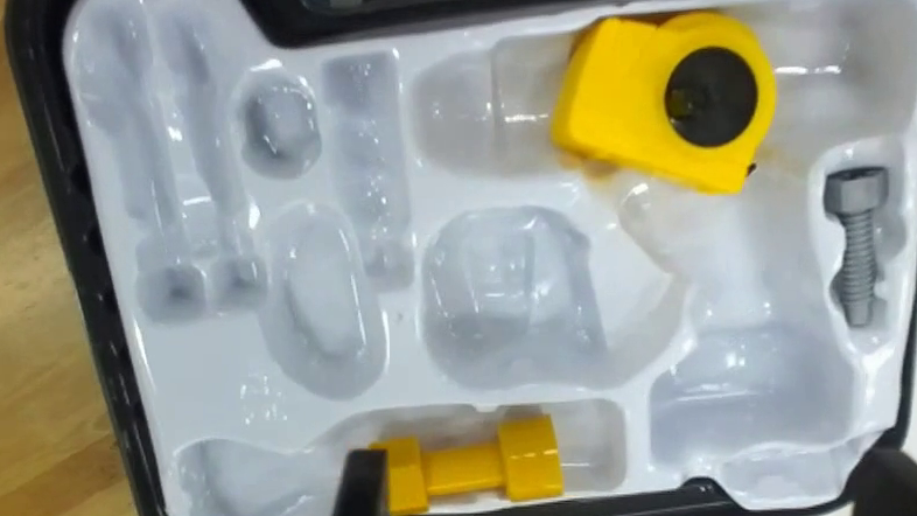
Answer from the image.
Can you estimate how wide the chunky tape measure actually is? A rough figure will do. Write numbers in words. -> seven centimetres
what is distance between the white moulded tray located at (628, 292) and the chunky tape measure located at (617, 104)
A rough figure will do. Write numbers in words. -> seven centimetres
